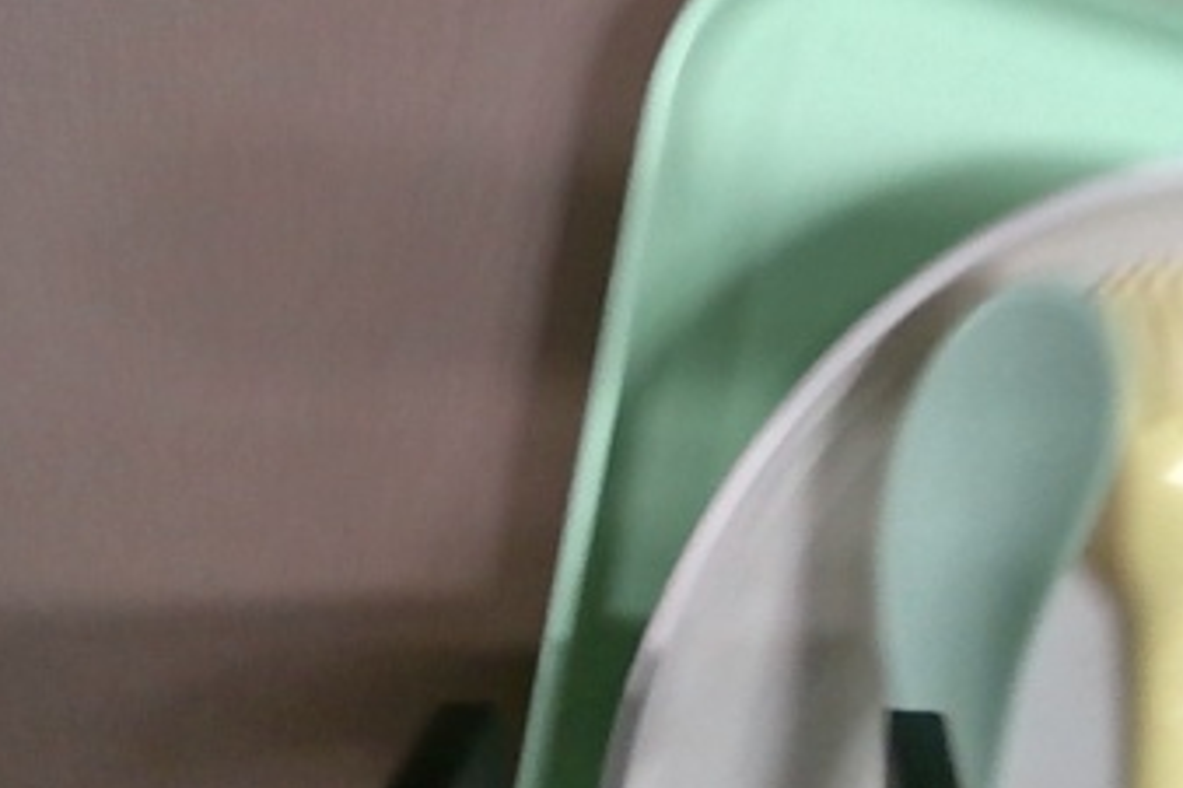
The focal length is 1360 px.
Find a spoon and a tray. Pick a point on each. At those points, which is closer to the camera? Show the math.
Spoon: at (999, 453), depth ≈ 18.0 cm
Tray: at (890, 68), depth ≈ 20.2 cm
Comparison: 18.0 < 20.2
Closer to the camera: spoon
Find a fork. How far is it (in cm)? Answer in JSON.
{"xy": [1177, 516], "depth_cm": 20.2}
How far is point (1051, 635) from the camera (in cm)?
21.3
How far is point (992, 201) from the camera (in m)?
0.210
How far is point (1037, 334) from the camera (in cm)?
17.9
